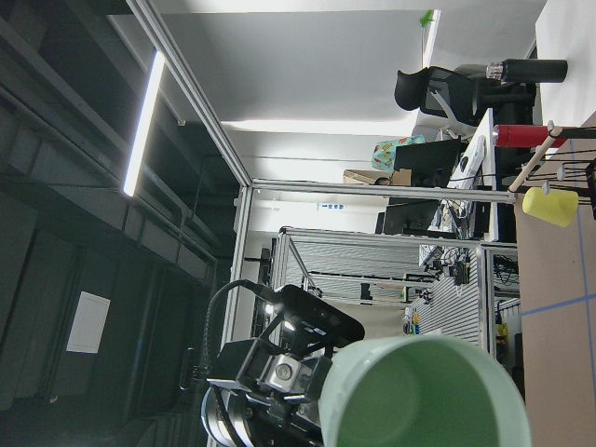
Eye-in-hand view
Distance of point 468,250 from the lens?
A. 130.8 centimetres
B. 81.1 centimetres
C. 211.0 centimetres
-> C
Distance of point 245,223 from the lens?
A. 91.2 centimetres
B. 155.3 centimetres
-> B
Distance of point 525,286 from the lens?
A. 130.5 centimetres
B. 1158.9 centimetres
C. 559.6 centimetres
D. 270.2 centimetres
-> A
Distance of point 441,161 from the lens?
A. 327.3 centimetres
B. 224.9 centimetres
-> B
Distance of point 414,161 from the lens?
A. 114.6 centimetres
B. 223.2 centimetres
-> B
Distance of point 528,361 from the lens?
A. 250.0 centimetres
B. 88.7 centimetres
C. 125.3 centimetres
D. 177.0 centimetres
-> C
